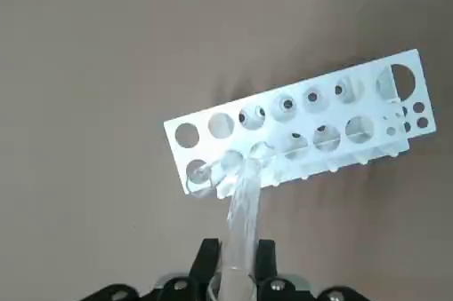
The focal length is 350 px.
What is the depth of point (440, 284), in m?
0.392
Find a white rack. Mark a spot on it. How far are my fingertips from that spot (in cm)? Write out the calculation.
Where the fingertips would meet: pixel (239, 257), depth ≈ 15.6 cm
White rack: pixel (302, 129), depth ≈ 29.1 cm
Ahead = object depth - fingertip depth = 29.1 - 15.6 = 13.5 cm
Right of the fingertips ≈ 4.5 cm
Down from the fingertips ≈ -6.5 cm
Straight-line distance = sqrt(ahead^2 + right^2 + down^2) = sqrt(13.5^2 + 4.5^2 + (-6.5)^2) = 15.6 cm
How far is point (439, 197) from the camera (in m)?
0.378
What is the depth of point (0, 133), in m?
0.433
